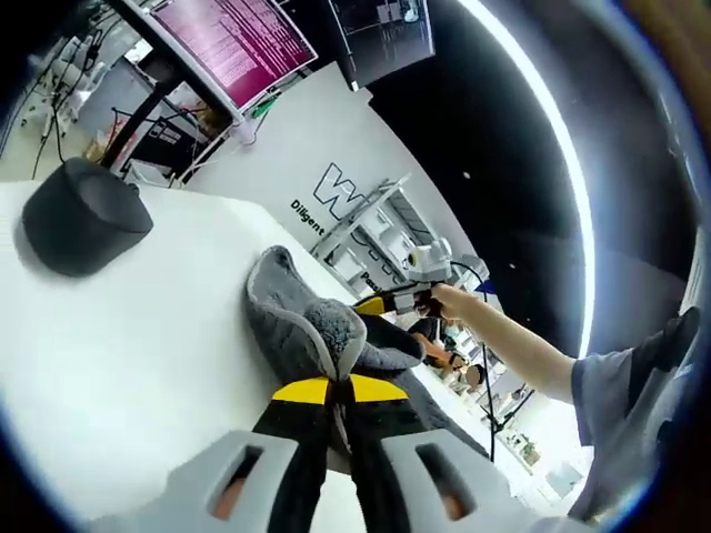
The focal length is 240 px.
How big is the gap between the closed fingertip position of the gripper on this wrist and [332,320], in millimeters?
23

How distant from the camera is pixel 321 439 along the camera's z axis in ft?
0.203

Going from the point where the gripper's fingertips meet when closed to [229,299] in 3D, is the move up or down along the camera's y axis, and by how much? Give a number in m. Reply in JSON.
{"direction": "up", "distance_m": 0.024}

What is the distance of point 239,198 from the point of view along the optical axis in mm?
2391

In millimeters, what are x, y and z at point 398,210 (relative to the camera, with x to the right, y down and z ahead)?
(628, -714, 2789)

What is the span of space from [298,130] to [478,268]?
113.34 inches

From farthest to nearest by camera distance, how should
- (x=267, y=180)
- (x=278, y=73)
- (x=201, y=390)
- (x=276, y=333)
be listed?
(x=267, y=180) → (x=278, y=73) → (x=276, y=333) → (x=201, y=390)

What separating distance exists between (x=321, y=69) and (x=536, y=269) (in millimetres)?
3879

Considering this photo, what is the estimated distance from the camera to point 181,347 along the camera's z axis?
0.095 m

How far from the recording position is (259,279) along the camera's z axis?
24.4 centimetres

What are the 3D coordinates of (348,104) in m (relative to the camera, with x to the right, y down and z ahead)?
(0.012, -1.990, 2.353)

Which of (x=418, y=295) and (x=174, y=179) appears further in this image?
(x=174, y=179)

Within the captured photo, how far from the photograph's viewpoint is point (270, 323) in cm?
16.2

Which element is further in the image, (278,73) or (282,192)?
(282,192)

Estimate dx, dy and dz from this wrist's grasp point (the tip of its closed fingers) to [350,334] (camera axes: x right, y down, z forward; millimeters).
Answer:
(4, -13, 3)

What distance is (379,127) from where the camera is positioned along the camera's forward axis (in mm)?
2575

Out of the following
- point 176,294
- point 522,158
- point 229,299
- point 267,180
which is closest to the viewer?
point 176,294

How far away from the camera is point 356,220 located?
7.586ft

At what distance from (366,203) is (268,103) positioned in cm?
160.5

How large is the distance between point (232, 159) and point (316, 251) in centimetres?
146.4

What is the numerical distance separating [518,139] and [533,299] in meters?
2.767

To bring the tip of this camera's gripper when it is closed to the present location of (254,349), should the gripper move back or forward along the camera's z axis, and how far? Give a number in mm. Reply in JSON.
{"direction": "forward", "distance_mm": 31}

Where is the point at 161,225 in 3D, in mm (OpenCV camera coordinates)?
(-164, -37, 156)

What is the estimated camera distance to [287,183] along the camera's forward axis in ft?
8.242

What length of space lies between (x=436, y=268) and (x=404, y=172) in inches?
111.47

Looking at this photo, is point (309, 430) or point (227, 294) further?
point (227, 294)

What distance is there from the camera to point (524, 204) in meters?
2.012
